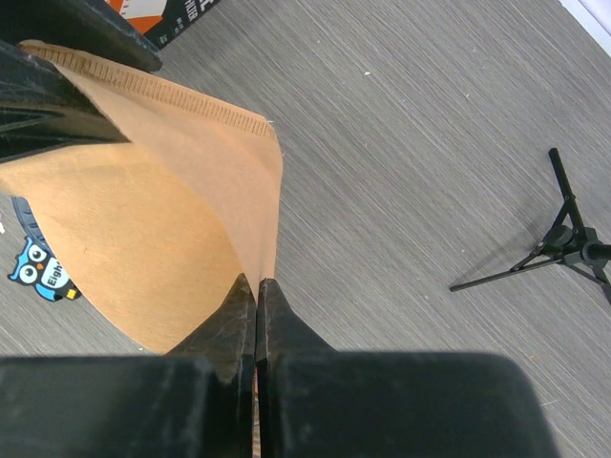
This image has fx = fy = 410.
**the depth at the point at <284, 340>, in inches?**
about 3.4 in

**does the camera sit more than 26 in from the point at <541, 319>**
no

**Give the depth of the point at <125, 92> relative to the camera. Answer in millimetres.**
about 131 mm

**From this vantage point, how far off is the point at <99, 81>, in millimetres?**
about 130 mm

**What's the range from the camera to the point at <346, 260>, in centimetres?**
about 44.5 cm

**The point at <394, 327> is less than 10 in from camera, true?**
no

